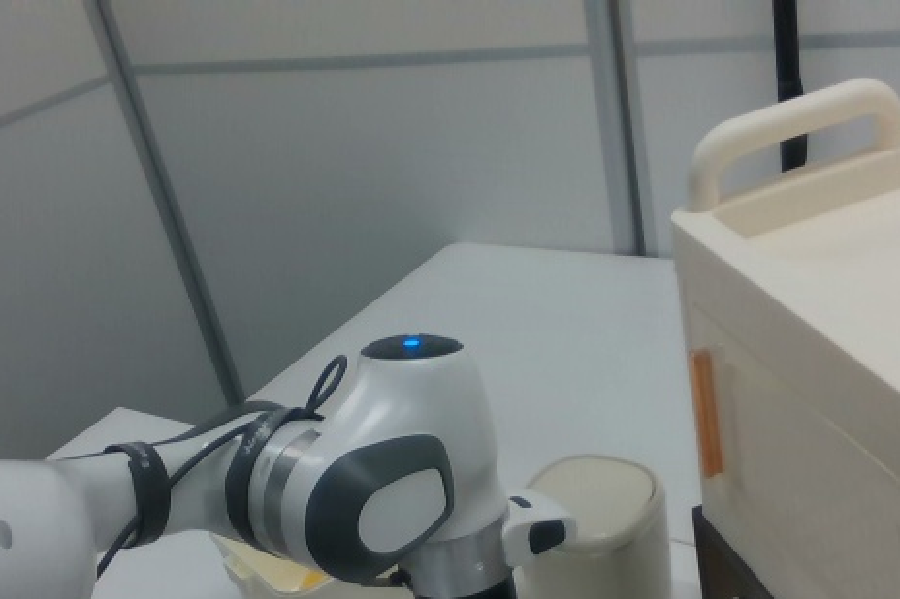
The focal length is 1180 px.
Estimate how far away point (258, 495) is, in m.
0.75
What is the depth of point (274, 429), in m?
0.77
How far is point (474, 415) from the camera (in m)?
0.78
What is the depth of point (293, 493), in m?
0.72
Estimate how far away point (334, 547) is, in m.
0.72
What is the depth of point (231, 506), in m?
0.78
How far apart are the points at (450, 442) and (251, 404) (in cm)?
15.2
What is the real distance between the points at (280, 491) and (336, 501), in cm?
4.2
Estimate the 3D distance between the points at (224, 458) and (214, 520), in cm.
4.6
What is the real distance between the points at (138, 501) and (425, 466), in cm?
18.4
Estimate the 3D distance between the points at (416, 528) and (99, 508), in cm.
19.5
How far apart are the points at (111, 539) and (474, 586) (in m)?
0.25
